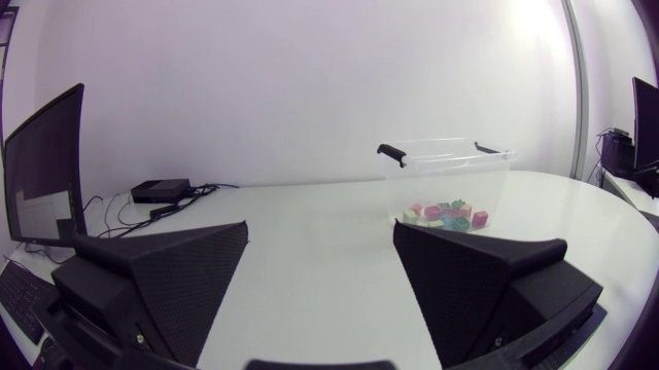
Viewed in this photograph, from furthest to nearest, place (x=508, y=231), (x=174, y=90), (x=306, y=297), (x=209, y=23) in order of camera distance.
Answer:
(x=174, y=90) > (x=209, y=23) > (x=508, y=231) > (x=306, y=297)

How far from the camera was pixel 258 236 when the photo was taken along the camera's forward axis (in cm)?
49.3

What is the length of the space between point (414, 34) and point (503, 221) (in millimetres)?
649

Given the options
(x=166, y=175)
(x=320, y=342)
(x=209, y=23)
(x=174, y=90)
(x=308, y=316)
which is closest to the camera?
(x=320, y=342)

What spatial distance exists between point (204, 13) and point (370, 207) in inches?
34.25

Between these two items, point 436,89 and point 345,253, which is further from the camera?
point 436,89

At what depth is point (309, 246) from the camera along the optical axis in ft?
1.477

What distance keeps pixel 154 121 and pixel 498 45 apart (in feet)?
4.716

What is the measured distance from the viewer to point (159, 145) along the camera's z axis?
0.782 metres

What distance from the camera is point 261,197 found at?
0.712 meters

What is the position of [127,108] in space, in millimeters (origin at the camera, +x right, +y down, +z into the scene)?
(-836, -257, 734)

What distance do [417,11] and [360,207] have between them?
0.699 meters

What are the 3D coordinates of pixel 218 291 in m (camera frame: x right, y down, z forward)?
(-0.038, 0.047, 0.073)

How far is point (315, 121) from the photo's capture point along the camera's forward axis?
75.9 centimetres

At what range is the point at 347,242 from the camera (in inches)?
17.86

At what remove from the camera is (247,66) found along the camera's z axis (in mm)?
706

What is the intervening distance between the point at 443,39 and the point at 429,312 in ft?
2.908

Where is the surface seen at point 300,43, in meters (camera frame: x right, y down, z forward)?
(-0.064, -0.405, 0.685)

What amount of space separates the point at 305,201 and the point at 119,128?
0.909 m

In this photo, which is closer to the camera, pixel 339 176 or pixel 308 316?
pixel 308 316

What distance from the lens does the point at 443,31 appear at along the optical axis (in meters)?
0.655

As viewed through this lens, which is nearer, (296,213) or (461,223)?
(461,223)

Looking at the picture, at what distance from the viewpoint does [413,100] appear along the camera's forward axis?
732 mm
